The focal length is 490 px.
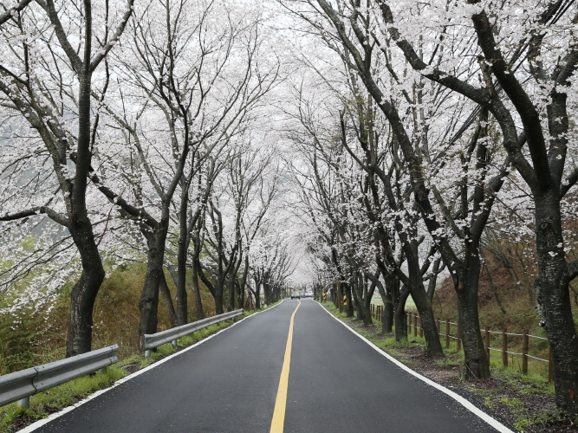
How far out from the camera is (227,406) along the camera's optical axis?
21.5 ft

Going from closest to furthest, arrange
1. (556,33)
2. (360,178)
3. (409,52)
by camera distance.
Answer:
(556,33) → (409,52) → (360,178)

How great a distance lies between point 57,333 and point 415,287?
14.4 m

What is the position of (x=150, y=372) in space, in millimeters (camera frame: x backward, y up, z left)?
(-9386, -3010, 2668)

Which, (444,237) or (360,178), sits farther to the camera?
(360,178)

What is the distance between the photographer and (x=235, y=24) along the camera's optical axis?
47.0ft

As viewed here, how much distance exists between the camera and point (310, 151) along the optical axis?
20171mm

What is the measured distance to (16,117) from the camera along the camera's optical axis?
1277cm

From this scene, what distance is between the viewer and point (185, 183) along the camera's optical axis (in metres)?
15.6

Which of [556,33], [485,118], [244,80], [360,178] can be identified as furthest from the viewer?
[360,178]

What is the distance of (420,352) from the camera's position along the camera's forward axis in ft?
43.5

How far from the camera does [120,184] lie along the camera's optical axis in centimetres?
1596

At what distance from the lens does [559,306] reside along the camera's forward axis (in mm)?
6117

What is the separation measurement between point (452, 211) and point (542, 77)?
6.43m

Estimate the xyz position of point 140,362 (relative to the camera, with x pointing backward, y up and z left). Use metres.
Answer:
(-10.82, -3.24, 3.29)

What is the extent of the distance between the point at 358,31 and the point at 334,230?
17.5 meters

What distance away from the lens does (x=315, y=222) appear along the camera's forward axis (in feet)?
90.5

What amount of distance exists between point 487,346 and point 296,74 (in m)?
10.7

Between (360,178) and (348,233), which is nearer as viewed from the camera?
(360,178)

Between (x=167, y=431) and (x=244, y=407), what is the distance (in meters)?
1.43

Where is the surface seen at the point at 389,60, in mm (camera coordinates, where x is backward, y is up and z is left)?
(-10850, 3465, -2227)

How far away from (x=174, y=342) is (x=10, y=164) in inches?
243
